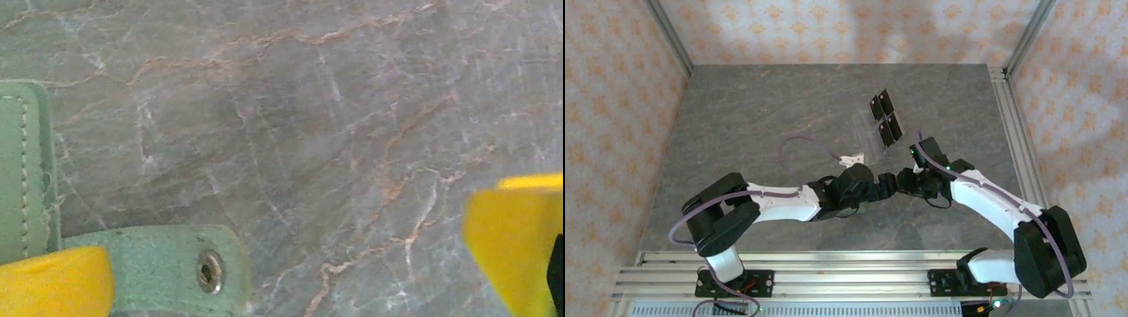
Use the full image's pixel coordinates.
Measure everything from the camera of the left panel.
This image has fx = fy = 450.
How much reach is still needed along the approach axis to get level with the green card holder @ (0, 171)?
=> It's 0.015m.
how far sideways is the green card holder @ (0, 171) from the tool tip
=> 0.078m left.
